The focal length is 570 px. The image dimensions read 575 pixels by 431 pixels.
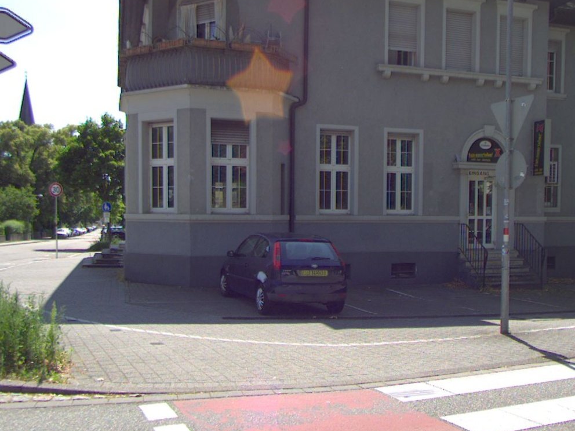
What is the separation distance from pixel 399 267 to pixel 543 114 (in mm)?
7832

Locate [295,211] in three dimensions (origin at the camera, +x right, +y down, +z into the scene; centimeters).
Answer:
(23, -10, 1515)

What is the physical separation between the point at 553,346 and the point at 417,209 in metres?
8.84

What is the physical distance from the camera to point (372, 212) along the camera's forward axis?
15791 mm

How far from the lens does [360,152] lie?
15.7m

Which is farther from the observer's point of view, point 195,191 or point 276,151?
point 276,151

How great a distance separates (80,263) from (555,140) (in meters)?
16.3

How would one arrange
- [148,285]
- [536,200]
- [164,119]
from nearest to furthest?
[148,285] → [164,119] → [536,200]

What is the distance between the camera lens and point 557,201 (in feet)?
64.4

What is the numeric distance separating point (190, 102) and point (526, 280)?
33.8ft

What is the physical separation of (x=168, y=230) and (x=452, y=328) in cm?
749

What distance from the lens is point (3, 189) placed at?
69.6 m

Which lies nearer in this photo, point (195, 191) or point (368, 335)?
point (368, 335)

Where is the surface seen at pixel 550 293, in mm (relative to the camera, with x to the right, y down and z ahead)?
(6699, 1908, 14514)

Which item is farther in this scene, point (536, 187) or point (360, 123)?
point (536, 187)

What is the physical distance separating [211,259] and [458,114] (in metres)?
8.31

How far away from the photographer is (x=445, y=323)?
372 inches

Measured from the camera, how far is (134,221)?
1432cm

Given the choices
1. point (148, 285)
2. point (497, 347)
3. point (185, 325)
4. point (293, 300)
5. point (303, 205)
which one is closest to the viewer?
point (497, 347)

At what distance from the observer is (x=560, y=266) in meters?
19.7

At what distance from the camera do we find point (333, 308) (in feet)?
35.0

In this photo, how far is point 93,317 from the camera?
8.90 metres

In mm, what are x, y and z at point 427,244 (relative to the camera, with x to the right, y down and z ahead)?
(4023, 812, 16416)
